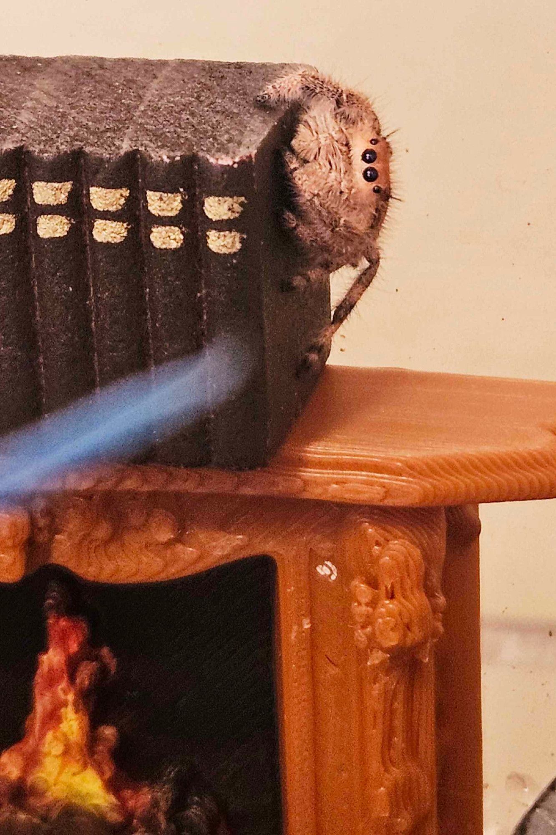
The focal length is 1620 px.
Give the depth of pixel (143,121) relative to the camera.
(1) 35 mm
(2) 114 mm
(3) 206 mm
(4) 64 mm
(4)
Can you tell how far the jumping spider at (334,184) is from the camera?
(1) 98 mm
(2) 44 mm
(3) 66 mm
(3)
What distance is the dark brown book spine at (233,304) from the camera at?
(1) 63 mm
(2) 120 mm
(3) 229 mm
(1)
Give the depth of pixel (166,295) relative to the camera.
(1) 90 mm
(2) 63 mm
(2)
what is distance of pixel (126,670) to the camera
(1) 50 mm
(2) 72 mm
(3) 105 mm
(2)
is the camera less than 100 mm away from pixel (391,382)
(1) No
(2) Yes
(2)
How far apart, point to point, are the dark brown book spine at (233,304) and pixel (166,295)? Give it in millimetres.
3 mm.
